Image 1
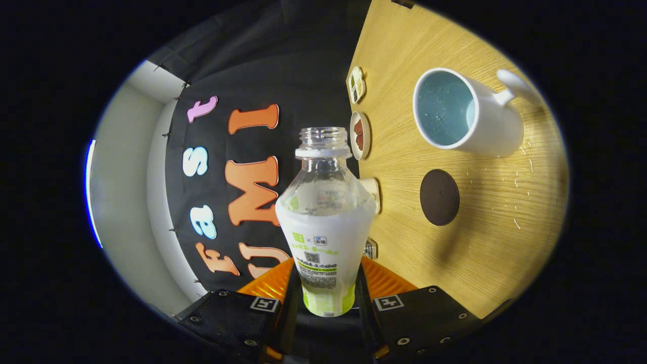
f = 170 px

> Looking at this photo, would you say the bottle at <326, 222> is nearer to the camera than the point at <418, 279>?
Yes
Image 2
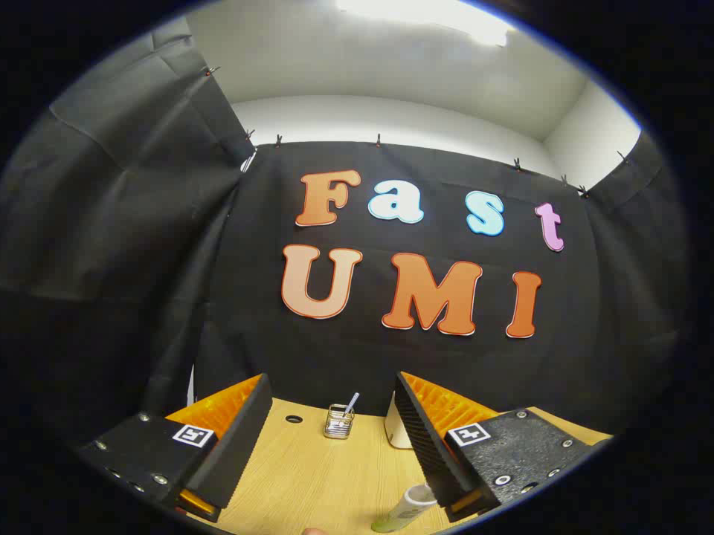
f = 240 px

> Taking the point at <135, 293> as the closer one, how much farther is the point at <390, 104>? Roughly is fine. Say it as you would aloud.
Eighty centimetres
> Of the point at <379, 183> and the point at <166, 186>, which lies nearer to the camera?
The point at <166, 186>
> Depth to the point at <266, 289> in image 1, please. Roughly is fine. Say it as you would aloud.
Eight centimetres
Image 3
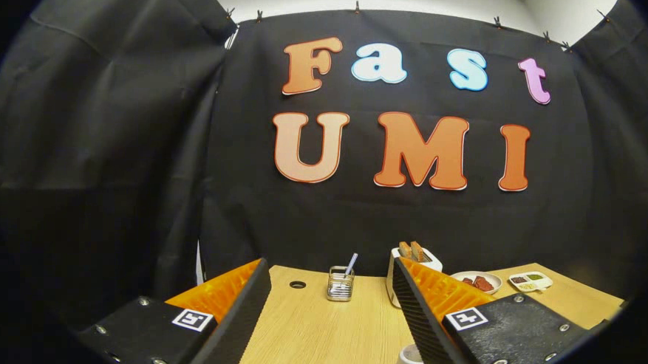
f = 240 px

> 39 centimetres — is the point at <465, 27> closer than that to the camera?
No
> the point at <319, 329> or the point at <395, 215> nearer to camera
The point at <319, 329>
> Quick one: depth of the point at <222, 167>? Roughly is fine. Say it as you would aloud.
Ninety-four centimetres
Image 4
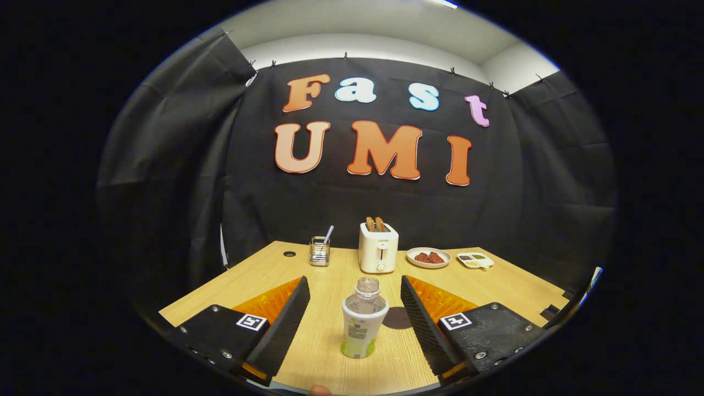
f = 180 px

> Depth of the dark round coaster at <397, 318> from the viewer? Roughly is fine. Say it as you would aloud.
Thirty-two centimetres
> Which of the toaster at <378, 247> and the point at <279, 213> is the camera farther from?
The point at <279, 213>
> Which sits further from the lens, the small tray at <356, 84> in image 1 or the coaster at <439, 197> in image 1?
The small tray
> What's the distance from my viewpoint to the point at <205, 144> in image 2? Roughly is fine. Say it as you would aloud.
Seventy-one centimetres
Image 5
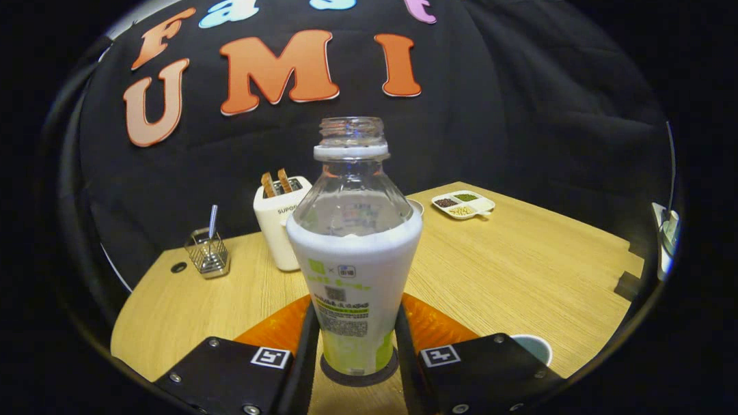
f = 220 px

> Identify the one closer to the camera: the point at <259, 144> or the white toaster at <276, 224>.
The white toaster at <276, 224>
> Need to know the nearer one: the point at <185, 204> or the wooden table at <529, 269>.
The wooden table at <529, 269>
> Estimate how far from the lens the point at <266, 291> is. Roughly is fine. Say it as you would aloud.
Thirty-two centimetres
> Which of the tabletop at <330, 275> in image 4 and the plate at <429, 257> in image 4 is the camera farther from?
The plate
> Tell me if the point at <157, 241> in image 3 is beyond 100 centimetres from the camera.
No
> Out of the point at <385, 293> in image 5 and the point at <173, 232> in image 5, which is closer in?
The point at <385, 293> in image 5
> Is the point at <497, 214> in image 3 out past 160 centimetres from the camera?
No
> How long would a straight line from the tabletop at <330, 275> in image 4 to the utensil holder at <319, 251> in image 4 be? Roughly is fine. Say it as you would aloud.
Twelve centimetres
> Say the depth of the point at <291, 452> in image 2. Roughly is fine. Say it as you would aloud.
Thirty-nine centimetres
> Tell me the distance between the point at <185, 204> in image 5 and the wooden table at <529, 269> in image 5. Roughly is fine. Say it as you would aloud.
Eighty-seven centimetres
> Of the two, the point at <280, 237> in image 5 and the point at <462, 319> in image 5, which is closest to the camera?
The point at <462, 319> in image 5
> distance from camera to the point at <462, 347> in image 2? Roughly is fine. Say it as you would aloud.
Seventy-eight centimetres
